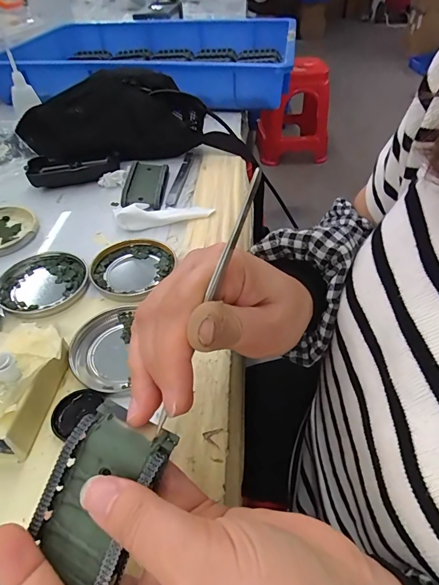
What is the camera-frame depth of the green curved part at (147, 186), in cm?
44.2
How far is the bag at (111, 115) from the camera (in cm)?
50.2
